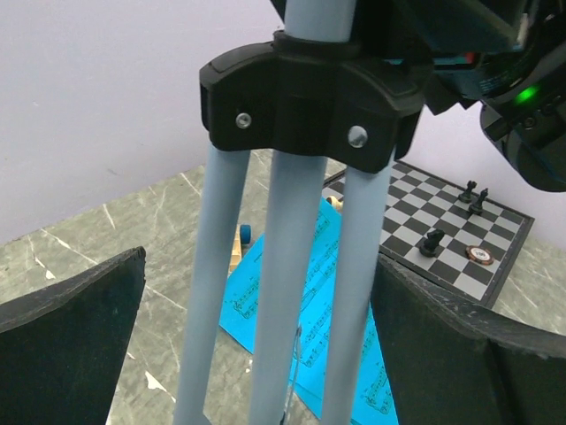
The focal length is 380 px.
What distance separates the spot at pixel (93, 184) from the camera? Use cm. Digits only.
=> 54.6
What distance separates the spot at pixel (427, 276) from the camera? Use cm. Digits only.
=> 50.8
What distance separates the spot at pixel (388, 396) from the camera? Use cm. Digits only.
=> 37.9
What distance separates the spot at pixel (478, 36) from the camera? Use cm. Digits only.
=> 11.2
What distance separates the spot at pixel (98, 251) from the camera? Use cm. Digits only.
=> 48.3
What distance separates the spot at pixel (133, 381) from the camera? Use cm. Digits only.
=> 35.2
